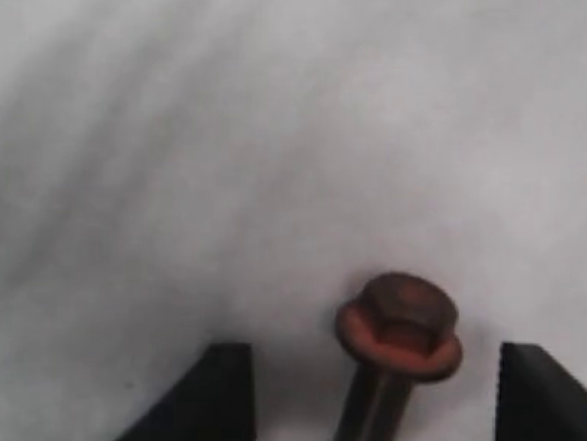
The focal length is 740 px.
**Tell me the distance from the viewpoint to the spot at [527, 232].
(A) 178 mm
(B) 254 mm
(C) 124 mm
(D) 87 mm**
C

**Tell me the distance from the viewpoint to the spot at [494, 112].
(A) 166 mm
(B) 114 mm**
B

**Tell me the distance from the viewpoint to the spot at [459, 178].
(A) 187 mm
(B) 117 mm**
B

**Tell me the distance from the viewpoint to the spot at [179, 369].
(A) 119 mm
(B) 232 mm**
A

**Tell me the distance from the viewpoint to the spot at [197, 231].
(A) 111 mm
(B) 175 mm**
A

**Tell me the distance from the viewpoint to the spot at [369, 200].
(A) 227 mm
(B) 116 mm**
B

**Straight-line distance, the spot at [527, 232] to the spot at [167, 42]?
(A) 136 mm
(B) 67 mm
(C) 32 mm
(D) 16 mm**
B

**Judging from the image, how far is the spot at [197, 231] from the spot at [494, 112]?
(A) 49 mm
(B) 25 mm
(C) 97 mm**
A

